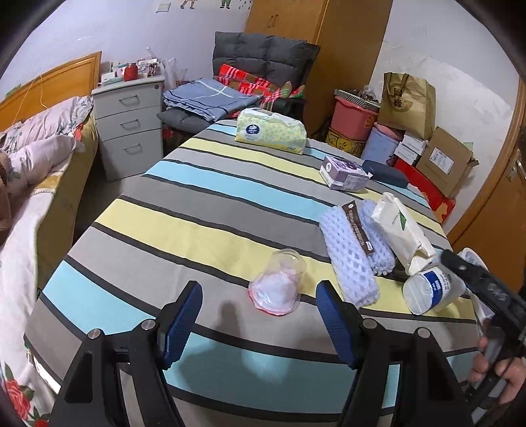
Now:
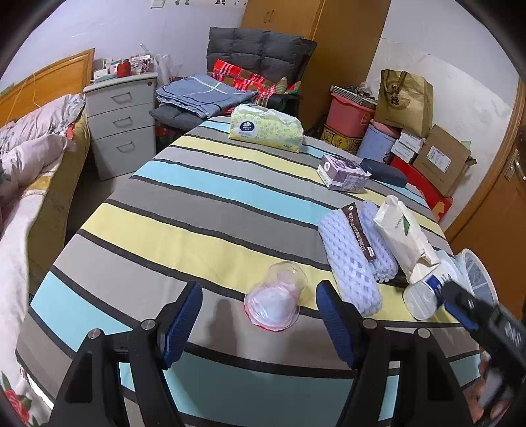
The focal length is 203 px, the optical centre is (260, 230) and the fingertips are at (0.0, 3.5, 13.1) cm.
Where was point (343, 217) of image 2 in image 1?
[341, 212]
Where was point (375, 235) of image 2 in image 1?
[374, 231]
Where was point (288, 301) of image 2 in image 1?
[289, 286]
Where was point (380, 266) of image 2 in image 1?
[378, 259]
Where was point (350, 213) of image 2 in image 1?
[350, 211]
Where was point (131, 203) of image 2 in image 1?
[143, 199]
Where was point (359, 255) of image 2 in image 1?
[356, 247]
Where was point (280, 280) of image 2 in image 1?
[282, 267]
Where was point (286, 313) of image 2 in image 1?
[287, 298]
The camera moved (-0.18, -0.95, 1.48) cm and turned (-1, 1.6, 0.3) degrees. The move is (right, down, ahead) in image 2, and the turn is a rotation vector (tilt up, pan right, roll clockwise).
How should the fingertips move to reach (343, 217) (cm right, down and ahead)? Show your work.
Match in image 1: (341, 212)
Lens distortion: small
Corrected for the turn = (341, 212) rotated by (1, -1.6, -0.3) degrees = (335, 208)
Disparity in y = 208 - 217 = -9 px, too small to triangulate
Estimated depth ~ 20.0 cm
Right of the camera ~ 8.6 cm
Down from the camera ~ -1.4 cm
Offset = (right, down, depth) - fingertips = (8.6, -1.4, 20.0) - (0.0, 3.5, 13.1) = (8.6, -4.9, 6.9) cm
Would the fingertips close on that exact spot? no
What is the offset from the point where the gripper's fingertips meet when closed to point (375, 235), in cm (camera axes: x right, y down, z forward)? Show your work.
Match in image 1: (374, 231)
Lens distortion: too large to triangulate
Estimated depth ~ 20.3 cm
Right of the camera ~ 13.0 cm
Down from the camera ~ 0.6 cm
Offset = (right, down, depth) - fingertips = (13.0, 0.6, 20.3) - (0.0, 3.5, 13.1) = (13.0, -2.9, 7.2) cm
Would the fingertips close on that exact spot? no
